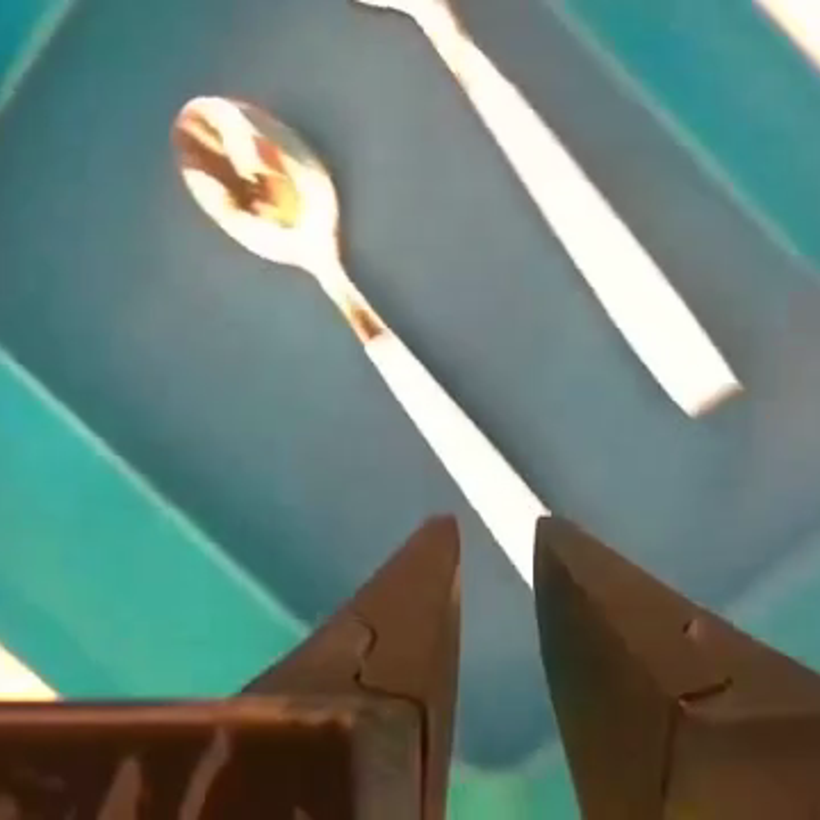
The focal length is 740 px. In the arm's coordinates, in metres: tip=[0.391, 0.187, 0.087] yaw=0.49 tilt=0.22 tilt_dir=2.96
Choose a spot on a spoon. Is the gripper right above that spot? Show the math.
Spoon: at (253, 171)
Going straight down, the gripper lands at: (526, 419)
Offset right in the image ≈ -0.067 m
Offset up in the image ≈ 0.063 m
Image right, in the arm's axes = (cos(yaw), sin(yaw)) = (cos(0.49), sin(0.49)) = (0.882, 0.471)
Image up, in the arm's axes = (-sin(yaw), cos(yaw)) = (-0.471, 0.882)
Move = offset right × image right + offset up × image up = -0.067 × (0.882, 0.471) + 0.063 × (-0.471, 0.882) = (-0.089, 0.024) m
New position = tip + move = (0.391, 0.187) + (-0.089, 0.024) = (0.302, 0.211) m
Distance to move = √((-0.089)² + 0.024²) = 0.092 m
Lined up (within 0.02 m)? 0.092 ≥ 0.02, so no
